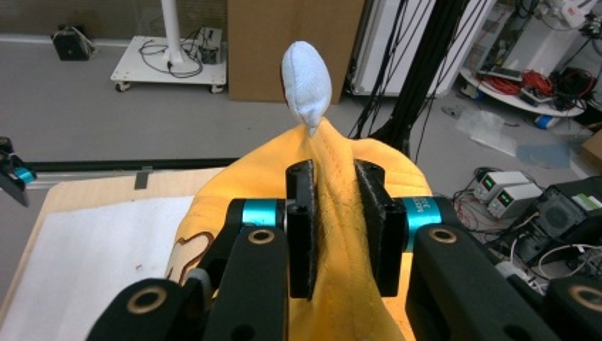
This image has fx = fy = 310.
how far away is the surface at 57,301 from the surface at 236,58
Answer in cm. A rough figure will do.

About 166 cm

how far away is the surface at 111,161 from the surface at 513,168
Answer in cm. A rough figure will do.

About 223 cm

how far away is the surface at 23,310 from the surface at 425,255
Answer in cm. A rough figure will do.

About 52 cm

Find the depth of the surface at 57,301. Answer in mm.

About 399 mm

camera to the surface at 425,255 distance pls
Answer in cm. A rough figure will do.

About 6 cm

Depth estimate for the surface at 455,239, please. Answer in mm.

About 65 mm

